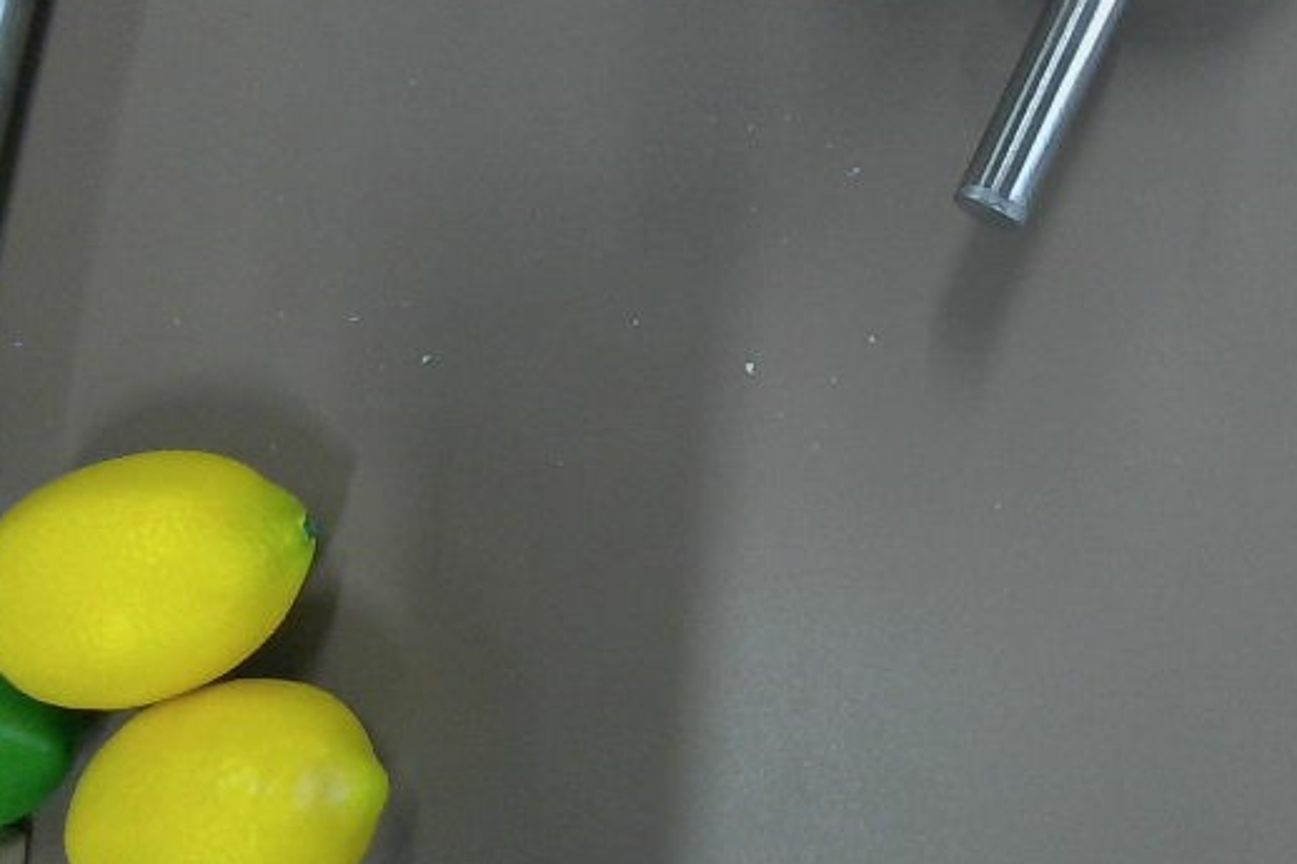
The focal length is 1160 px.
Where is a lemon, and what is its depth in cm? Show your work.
Position in the image: (141, 572)
Edge pixels: (148, 454), (148, 702)
Size in pixels = 702 - 454 = 248 px
True size ≈ 6.5 cm
Depth = focal length · true size / size in pixels = 1160 · 6.5 / 248 = 30.4 cm
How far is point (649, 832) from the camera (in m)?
0.35
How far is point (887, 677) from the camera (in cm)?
34.2
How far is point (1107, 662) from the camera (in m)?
0.34
